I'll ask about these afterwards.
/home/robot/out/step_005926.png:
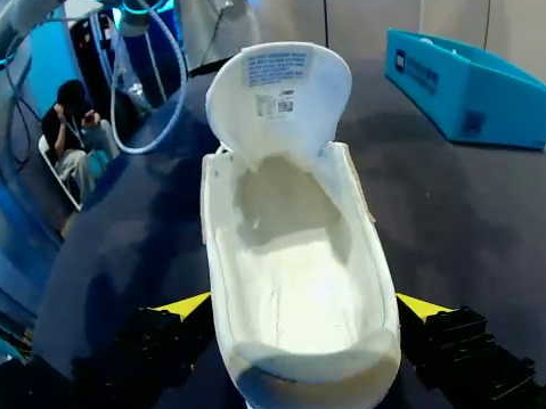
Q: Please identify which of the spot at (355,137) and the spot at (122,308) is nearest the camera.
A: The spot at (122,308)
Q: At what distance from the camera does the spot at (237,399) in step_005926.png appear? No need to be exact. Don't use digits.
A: Five inches
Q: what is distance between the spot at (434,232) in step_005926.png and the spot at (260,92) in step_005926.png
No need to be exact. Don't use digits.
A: Eight inches
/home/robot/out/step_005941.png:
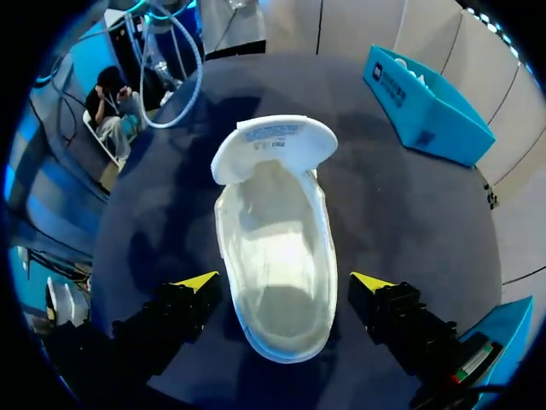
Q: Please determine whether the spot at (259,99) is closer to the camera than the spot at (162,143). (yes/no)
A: No
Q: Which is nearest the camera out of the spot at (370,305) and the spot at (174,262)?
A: The spot at (370,305)
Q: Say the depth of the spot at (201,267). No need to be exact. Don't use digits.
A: Eight inches
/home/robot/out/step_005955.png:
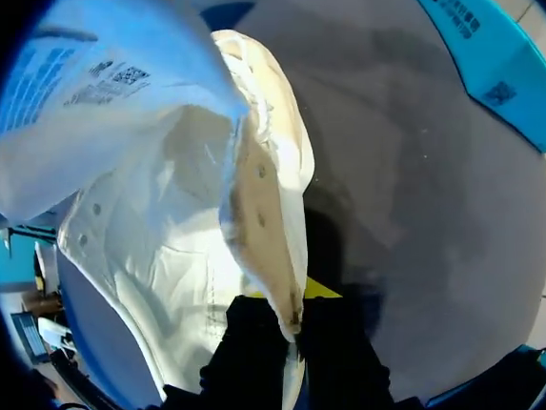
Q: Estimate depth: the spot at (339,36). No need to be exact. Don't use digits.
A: Seven inches
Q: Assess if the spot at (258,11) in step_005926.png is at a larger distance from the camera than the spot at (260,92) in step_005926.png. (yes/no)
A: Yes
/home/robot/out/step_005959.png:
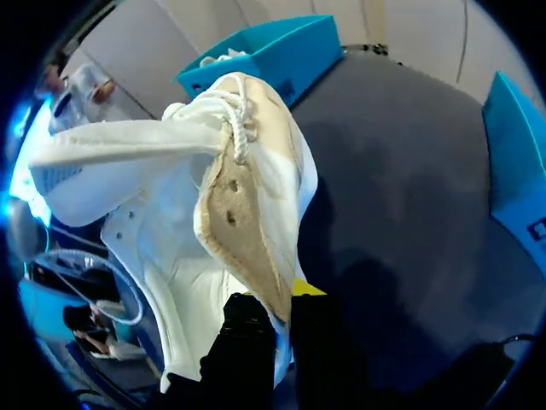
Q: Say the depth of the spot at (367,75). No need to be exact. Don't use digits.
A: Eleven inches
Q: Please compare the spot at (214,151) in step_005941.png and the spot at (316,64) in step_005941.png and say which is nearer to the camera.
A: The spot at (214,151) in step_005941.png
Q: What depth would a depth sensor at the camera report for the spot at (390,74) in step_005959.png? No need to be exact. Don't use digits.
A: Eleven inches
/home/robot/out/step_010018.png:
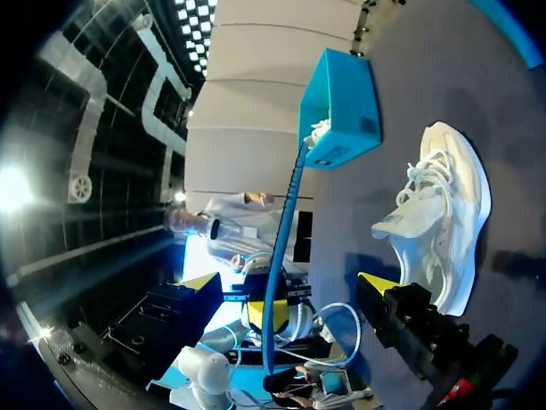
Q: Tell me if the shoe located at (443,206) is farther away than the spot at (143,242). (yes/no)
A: No
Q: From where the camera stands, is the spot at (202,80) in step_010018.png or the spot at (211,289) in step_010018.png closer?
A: The spot at (211,289) in step_010018.png
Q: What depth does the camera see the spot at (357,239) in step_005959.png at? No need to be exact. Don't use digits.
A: Eight inches
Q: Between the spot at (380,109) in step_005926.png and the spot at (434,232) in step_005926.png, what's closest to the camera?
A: The spot at (434,232) in step_005926.png
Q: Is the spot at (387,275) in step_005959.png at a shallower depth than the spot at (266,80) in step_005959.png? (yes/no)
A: Yes
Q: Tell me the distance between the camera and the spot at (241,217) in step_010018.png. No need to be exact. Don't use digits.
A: Fifty-one inches
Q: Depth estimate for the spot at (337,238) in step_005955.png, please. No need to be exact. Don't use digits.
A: Six inches
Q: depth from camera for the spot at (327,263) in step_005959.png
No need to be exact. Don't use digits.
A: Eight inches
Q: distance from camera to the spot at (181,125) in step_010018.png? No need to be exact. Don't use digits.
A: Two hundred thirteen inches
